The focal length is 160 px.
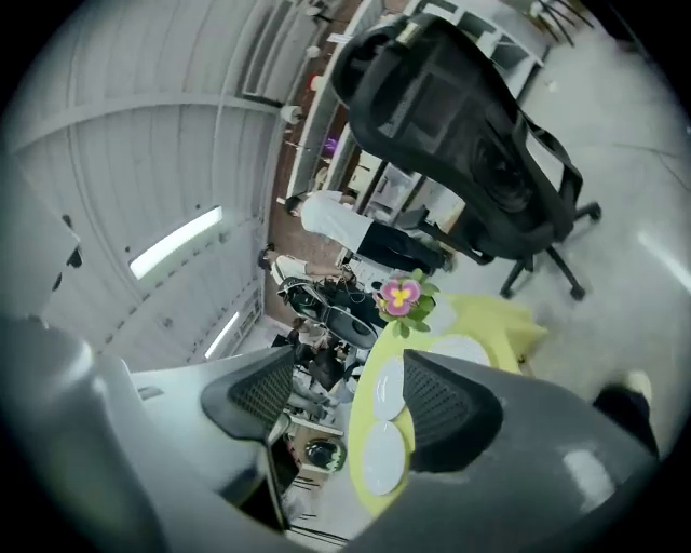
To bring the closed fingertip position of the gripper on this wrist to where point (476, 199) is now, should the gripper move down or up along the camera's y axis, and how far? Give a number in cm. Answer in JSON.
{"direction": "up", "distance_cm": 22.8}

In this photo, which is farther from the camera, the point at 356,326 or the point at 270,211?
the point at 270,211

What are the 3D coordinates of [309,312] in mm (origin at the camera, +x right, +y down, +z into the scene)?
(-298, 337, 1280)

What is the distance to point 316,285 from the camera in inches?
46.92

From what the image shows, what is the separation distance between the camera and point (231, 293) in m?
3.264

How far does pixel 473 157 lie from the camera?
0.278m

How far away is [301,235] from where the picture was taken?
2916mm

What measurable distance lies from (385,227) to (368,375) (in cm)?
121.3

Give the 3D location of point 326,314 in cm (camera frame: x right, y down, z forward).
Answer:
(-15.3, 34.3, 124.6)

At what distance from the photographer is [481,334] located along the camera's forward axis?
7.54 inches

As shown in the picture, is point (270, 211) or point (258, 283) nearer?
point (270, 211)

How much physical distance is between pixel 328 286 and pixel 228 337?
4.046m

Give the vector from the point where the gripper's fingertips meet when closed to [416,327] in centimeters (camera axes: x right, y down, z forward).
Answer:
(11.2, 3.3, 12.2)

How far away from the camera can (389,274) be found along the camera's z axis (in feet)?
7.475

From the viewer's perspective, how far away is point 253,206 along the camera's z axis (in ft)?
8.935

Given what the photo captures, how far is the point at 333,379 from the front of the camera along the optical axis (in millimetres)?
1404

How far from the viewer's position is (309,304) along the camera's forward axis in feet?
4.104

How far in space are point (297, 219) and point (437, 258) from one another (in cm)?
231.6

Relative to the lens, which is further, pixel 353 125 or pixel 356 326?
pixel 356 326

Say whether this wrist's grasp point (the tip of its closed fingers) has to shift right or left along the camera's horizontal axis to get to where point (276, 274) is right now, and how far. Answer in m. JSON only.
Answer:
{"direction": "left", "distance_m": 0.574}

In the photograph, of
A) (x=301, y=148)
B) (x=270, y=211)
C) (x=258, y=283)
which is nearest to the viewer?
(x=301, y=148)

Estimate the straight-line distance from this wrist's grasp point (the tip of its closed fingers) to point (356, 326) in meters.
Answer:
1.158

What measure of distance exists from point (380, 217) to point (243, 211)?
2.398 m

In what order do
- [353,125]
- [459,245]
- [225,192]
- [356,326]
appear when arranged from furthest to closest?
1. [225,192]
2. [356,326]
3. [459,245]
4. [353,125]

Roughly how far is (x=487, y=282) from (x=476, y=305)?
3.048ft

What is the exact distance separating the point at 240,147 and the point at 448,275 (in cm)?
296.5

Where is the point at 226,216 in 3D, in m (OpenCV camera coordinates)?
(-1.909, -0.867, 2.190)
